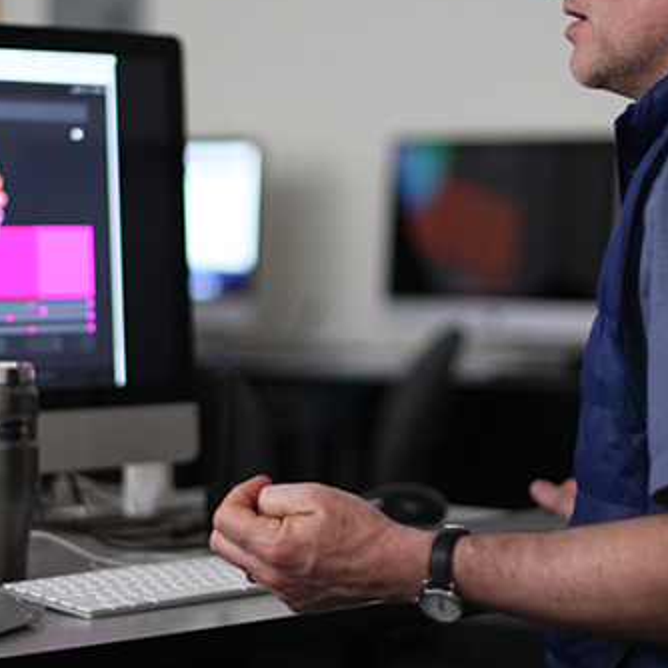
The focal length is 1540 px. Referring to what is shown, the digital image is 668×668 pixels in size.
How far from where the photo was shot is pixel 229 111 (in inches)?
195

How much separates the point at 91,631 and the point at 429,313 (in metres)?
3.38

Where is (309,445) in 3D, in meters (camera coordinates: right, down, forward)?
(-0.07, 0.30, 4.23)

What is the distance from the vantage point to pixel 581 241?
4107mm

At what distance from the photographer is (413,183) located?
4.37 metres

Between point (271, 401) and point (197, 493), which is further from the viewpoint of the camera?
point (271, 401)

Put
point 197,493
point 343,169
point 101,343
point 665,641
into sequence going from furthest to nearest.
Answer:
point 343,169 > point 197,493 > point 101,343 > point 665,641

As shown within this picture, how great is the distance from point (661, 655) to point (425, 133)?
3540mm

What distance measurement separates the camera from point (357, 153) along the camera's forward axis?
4.72 m

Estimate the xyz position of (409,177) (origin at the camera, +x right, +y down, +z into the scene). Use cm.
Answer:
(21, -45, 438)

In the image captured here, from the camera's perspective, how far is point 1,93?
61.9 inches

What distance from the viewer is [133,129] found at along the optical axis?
1.65 meters

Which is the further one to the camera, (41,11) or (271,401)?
(41,11)

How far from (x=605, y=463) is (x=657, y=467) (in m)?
0.12

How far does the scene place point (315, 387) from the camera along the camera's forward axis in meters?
4.19

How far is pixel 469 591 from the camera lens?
1.08m

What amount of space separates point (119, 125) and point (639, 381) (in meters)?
0.74

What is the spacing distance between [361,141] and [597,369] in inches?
142

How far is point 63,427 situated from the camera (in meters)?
1.59

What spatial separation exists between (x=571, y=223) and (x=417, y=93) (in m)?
0.75

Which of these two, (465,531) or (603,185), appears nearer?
(465,531)

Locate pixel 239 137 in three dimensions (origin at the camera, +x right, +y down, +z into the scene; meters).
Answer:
(-0.29, -0.60, 4.73)

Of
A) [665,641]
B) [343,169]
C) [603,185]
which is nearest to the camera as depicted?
[665,641]
